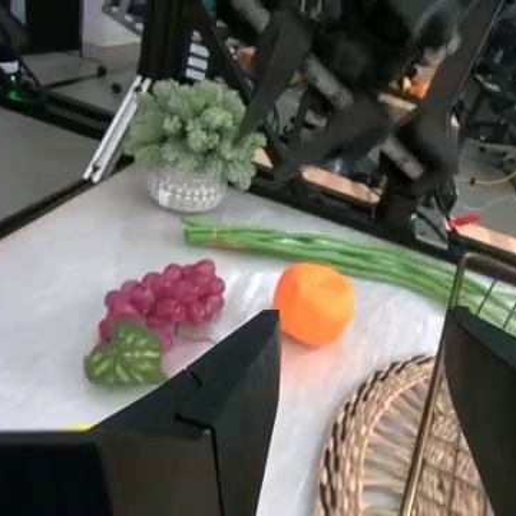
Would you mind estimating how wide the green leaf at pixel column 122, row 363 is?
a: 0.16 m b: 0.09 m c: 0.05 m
c
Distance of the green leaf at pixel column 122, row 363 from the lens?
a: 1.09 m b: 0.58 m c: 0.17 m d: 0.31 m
d
